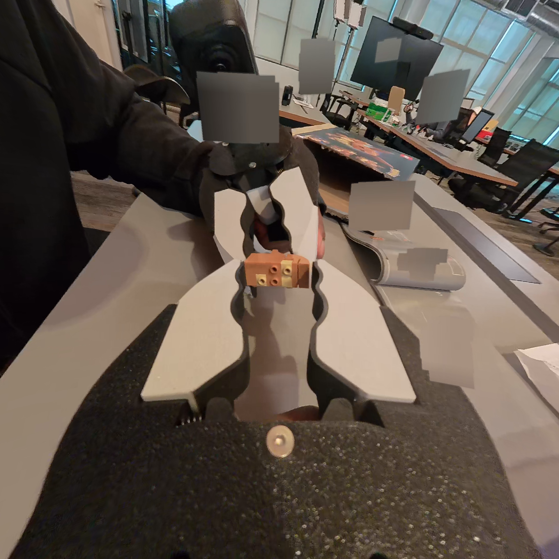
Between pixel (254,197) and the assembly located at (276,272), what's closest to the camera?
assembly located at (276,272)
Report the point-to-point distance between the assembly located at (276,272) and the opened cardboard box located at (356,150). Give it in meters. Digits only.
0.463
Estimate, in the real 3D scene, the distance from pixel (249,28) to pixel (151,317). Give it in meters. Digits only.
6.701
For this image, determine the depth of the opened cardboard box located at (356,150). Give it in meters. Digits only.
0.484
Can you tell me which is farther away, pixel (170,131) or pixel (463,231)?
pixel (463,231)
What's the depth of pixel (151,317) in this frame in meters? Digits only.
0.203
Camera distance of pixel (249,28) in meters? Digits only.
4.635
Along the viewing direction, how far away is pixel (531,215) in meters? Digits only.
4.154
